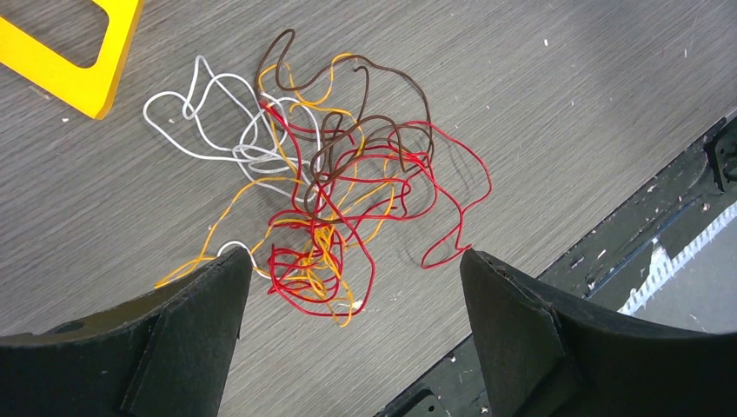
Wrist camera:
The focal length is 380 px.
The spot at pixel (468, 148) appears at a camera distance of 0.308 m.
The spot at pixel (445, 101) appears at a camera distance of 0.301 m.
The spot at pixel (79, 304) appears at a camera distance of 0.236 m.
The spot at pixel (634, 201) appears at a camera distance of 0.399 m.
